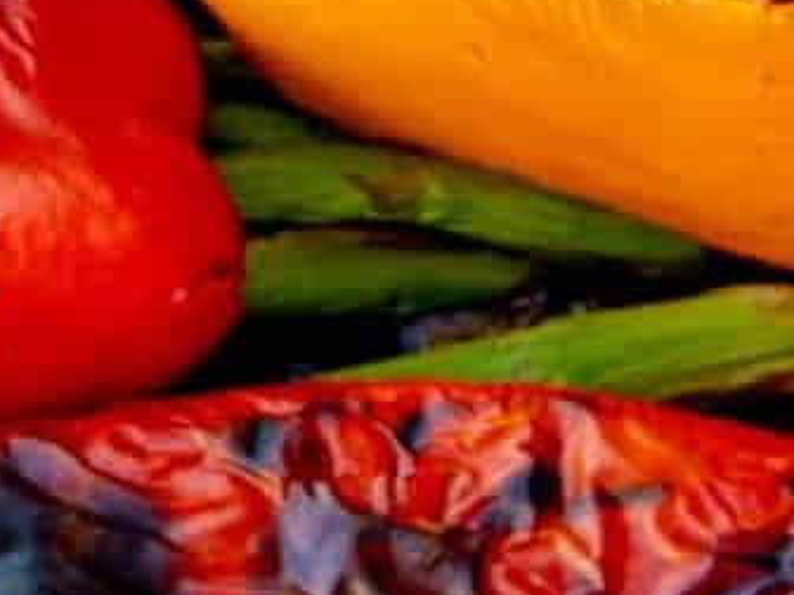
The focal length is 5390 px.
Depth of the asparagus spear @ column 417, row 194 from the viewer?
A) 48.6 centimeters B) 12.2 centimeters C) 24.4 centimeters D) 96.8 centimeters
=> A
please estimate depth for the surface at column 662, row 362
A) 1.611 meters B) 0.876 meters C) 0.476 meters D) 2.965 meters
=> C
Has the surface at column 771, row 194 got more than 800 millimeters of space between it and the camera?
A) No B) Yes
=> A
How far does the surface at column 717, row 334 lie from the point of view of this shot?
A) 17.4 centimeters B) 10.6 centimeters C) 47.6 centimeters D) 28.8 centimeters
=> C
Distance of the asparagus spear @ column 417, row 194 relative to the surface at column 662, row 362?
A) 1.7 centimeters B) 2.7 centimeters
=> B
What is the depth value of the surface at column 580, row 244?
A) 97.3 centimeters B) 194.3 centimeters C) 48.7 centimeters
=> C
